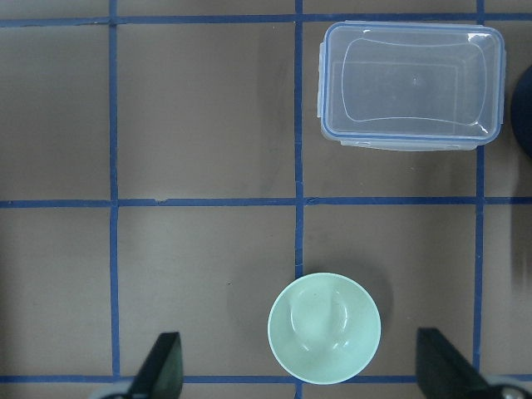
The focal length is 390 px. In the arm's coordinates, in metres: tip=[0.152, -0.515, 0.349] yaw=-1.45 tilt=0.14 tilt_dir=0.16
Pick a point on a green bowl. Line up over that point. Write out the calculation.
Green bowl: pixel (324, 320)
Spot straight below the gripper: (280, 251)
Gap right in the picture ≈ 0.056 m
Gap up in the picture ≈ -0.090 m
Picture right, in the arm's axes = (cos(yaw), sin(yaw)) = (cos(-1.45), sin(-1.45)) = (0.121, -0.993)
Picture up, in the arm's axes = (-sin(yaw), cos(yaw)) = (0.993, 0.121)
Move = gap right · picture right + gap up · picture up = 0.056 · (0.121, -0.993) + (-0.090) · (0.993, 0.121) = (-0.083, -0.066) m
New position = tip + move = (0.152, -0.515) + (-0.083, -0.066) = (0.069, -0.581) m
Length of the move = √((-0.083)² + (-0.066)²) = 0.106 m
Lined up already (within 0.02 m)? 0.106 ≥ 0.02, so no
